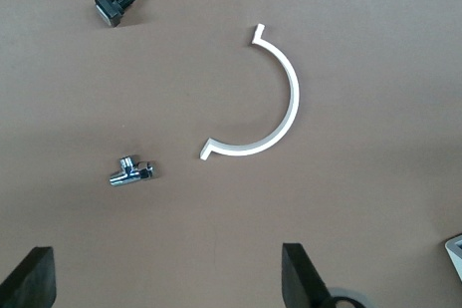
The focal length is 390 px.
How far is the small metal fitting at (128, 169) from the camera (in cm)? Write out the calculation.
Actual size ~ 5.7 cm
Edge pixels: (112, 173), (151, 164)
Size in the image = sqrt((151 - 112)**2 + (173 - 164)**2) = 40 px
Distance = focal length * actual size / size in the image = 390 * 5.7 / 40 = 55.6 cm
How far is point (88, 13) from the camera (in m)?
0.520
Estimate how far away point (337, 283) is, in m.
0.556
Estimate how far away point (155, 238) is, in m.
0.559
